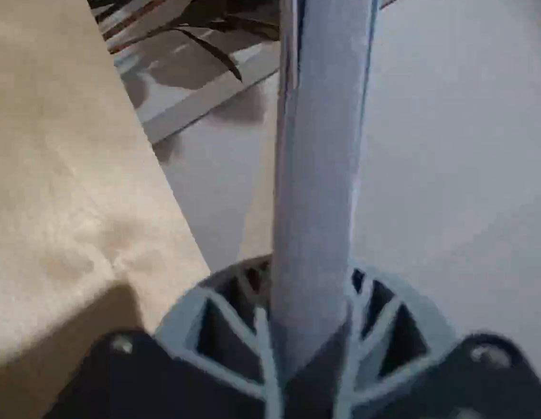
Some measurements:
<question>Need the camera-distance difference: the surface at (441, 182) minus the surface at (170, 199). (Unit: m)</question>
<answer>0.87 m.</answer>
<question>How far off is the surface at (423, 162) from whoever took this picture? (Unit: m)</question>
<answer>1.39 m.</answer>
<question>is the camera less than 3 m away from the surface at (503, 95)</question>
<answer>Yes.</answer>
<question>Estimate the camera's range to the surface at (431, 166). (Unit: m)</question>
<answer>1.38 m.</answer>
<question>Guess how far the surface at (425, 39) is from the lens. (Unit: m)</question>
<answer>1.39 m.</answer>
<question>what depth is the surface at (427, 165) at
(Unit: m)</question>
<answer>1.38 m.</answer>
